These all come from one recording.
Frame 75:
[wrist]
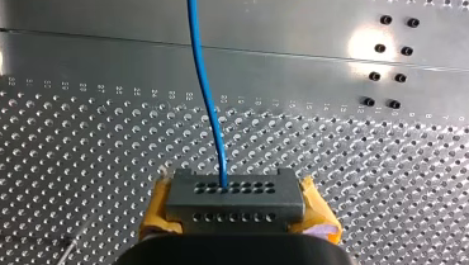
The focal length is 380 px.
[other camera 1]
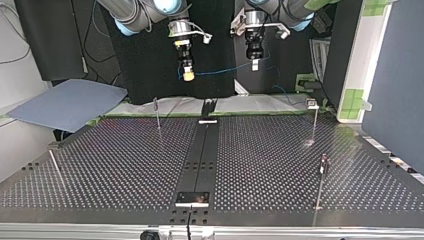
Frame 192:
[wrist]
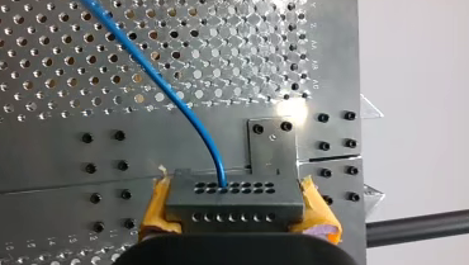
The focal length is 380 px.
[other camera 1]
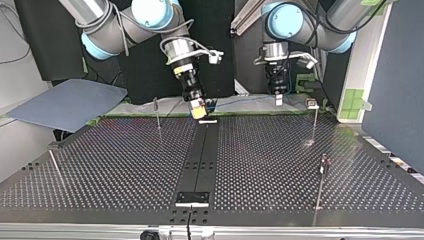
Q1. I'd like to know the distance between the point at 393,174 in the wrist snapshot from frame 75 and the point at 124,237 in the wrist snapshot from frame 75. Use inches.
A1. 14

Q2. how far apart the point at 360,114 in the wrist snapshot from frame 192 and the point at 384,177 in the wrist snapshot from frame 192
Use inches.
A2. 3

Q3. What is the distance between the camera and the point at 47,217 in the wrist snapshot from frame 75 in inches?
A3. 19

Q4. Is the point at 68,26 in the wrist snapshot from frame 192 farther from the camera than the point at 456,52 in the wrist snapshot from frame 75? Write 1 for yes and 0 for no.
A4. 0

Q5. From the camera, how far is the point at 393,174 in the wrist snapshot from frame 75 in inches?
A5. 19

